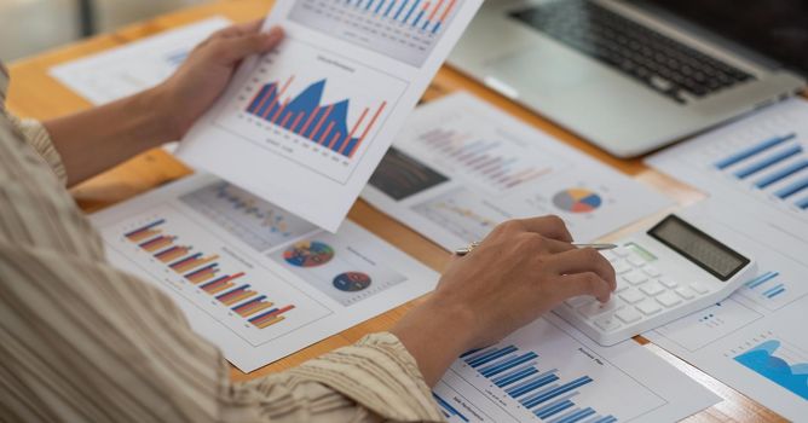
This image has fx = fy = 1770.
Work out how far the white calculator is from the camera's viewpoint.
Answer:
1.42 m
What's the distance to the silver pen from the camera position?
Answer:
1.40 m
Quick one: point (594, 358) or point (703, 168), which is farther out from the camera?
Answer:
point (703, 168)
What's the camera depth reading for point (217, 115)?
Answer:
1.58 m
Report the point-to-point distance between the paper sheet @ (257, 267) and the white calculator @ (661, 280).
Answer:
0.33 m
